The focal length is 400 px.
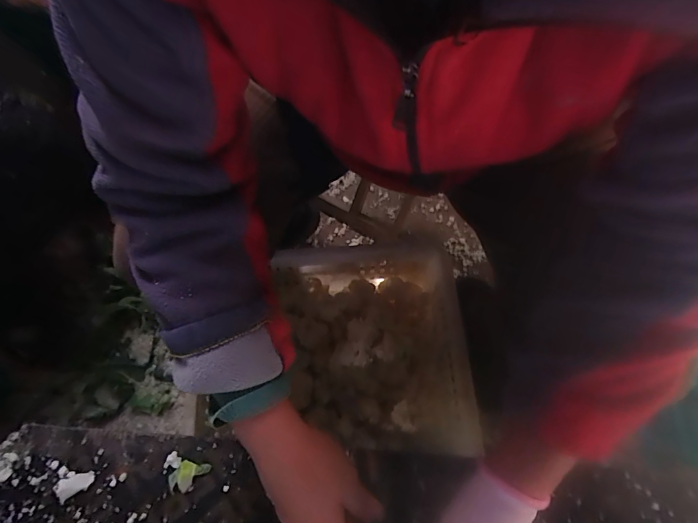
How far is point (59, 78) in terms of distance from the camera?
2.280 feet

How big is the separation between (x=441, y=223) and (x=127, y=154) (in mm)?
718

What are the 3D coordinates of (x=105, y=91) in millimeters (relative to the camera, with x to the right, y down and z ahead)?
(-141, -98, 235)

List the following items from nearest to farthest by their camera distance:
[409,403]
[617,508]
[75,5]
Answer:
[75,5] → [617,508] → [409,403]

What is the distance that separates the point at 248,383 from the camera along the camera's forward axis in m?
0.286

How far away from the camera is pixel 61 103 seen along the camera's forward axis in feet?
2.290

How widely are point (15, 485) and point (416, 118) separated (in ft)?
1.713

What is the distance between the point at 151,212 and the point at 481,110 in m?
0.225

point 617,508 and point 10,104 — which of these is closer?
point 617,508

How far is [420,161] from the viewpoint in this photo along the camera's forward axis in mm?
277

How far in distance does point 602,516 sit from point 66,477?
1.709 feet

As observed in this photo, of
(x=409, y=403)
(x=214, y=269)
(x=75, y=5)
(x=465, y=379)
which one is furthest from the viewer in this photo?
(x=409, y=403)

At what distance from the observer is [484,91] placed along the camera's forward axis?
8.07 inches

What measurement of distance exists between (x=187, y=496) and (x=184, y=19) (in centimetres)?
40.9

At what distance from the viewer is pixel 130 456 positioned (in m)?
0.411

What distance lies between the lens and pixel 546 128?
232mm

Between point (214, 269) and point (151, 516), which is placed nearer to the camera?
point (214, 269)

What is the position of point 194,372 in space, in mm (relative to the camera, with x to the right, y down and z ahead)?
(-109, 79, 284)

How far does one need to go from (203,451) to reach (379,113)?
37.1 centimetres

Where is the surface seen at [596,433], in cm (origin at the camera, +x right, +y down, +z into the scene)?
(16.8, 11.7, 27.1)

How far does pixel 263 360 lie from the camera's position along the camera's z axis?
0.963 ft

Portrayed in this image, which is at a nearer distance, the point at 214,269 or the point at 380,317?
the point at 214,269

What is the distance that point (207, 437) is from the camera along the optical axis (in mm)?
415
